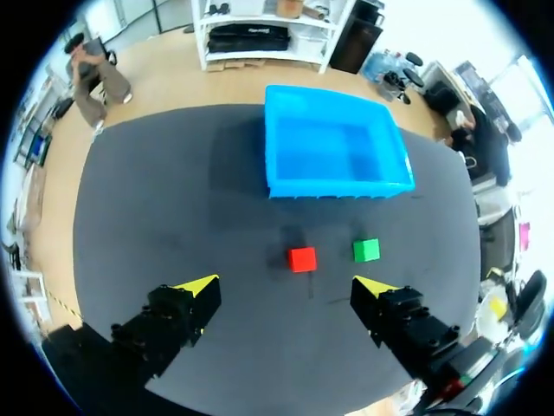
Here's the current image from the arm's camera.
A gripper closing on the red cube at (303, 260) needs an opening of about 33 millimetres.
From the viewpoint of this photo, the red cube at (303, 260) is 222 millimetres away.
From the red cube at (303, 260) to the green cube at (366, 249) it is 96 millimetres.
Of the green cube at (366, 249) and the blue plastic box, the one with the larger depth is the blue plastic box.
